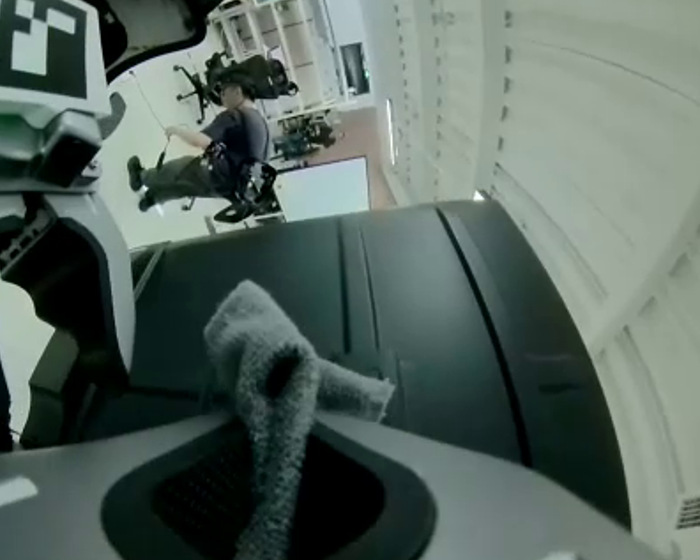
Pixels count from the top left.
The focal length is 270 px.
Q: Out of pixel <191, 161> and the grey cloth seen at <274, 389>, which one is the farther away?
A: Of pixel <191, 161> and the grey cloth seen at <274, 389>, the more distant from the viewpoint is pixel <191, 161>.
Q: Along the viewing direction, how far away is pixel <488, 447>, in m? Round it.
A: Pixel <488, 447> sits 0.19 m from the camera.
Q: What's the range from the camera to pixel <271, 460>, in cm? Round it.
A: The estimated depth of pixel <271, 460> from the camera is 7 cm.
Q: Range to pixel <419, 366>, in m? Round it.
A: Pixel <419, 366> appears at a camera distance of 0.23 m.
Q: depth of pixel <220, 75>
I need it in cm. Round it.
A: The z-distance from the camera to pixel <220, 75> is 204 cm.
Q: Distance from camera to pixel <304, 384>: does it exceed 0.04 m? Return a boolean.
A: True
